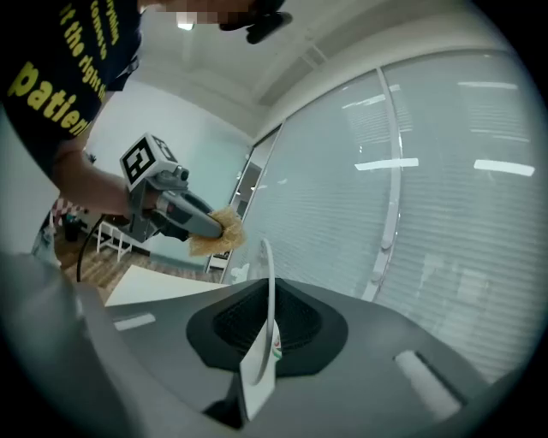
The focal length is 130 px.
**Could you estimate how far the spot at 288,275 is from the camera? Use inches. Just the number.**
23.4

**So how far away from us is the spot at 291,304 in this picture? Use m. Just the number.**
0.080

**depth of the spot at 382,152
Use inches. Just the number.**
16.3

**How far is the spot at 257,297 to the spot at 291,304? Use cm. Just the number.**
2.7

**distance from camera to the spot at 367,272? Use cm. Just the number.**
33.7

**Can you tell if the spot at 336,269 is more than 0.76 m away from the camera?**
nope

